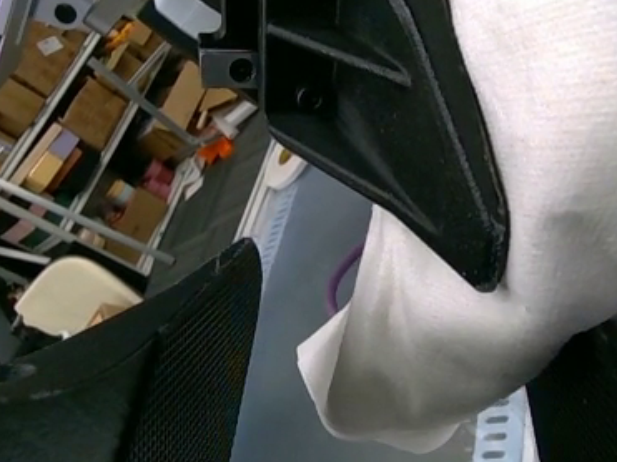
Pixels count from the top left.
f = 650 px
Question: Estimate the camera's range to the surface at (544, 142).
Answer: 76 millimeters from the camera.

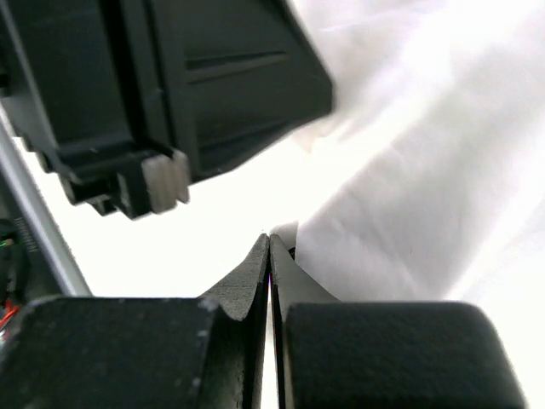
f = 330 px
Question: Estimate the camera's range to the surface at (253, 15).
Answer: 92 millimeters from the camera.

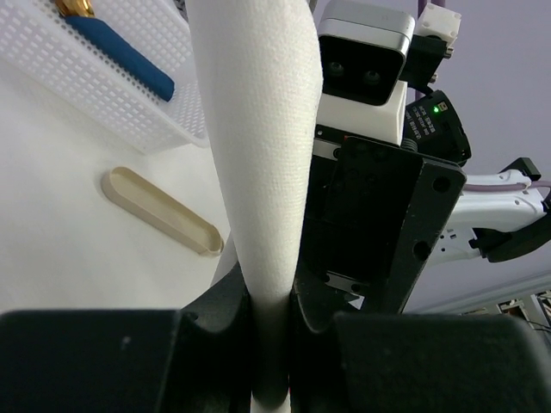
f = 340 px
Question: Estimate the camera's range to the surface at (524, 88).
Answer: 630 millimeters from the camera.

